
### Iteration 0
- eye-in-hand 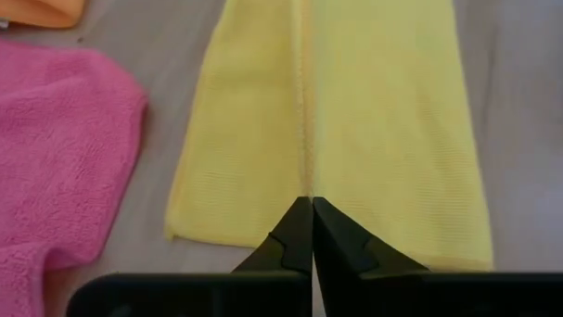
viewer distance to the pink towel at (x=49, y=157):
0.187 m
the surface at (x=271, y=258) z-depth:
0.063 m
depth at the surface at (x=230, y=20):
0.247 m
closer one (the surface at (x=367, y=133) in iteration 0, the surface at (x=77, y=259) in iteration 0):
the surface at (x=77, y=259) in iteration 0

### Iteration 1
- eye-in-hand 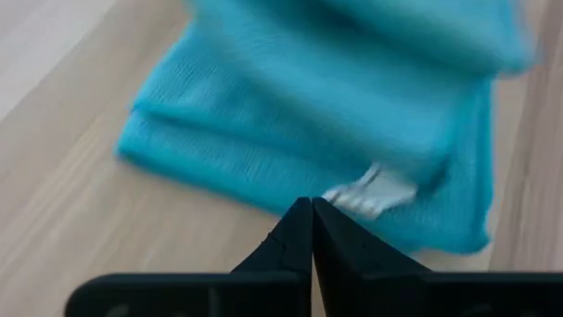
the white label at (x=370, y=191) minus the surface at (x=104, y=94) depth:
-0.045 m
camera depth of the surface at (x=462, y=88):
0.121 m
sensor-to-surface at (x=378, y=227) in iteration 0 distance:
0.189 m
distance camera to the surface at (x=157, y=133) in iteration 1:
0.133 m
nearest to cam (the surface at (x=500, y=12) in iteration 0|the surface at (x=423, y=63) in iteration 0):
the surface at (x=423, y=63) in iteration 0
